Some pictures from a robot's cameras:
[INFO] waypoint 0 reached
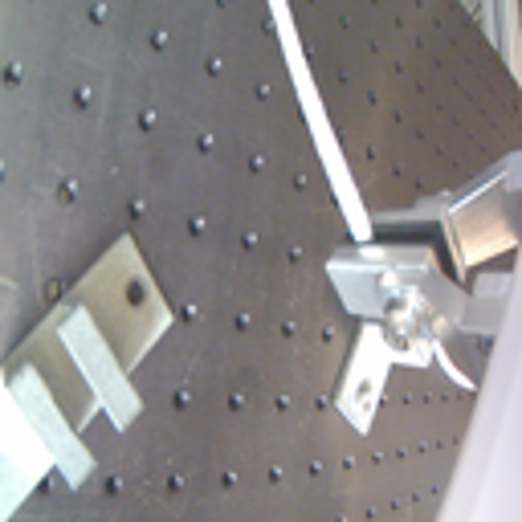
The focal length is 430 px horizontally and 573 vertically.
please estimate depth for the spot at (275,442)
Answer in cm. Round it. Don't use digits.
Eighteen centimetres
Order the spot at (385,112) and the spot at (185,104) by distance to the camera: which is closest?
The spot at (185,104)
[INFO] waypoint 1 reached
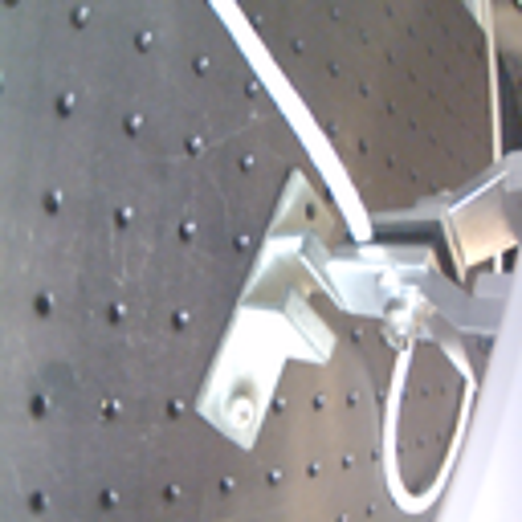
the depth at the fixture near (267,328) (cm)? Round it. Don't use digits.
Sixteen centimetres
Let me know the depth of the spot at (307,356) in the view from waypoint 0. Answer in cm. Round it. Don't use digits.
Nineteen centimetres
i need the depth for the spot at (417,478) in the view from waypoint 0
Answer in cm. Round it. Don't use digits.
Twenty-five centimetres
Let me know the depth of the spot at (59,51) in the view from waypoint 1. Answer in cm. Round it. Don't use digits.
Thirteen centimetres
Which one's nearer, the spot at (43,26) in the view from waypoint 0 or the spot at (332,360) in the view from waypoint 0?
The spot at (43,26) in the view from waypoint 0
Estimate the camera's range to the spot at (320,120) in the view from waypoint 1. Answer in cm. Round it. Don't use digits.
Twenty centimetres
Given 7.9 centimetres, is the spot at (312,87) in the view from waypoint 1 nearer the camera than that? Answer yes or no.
No
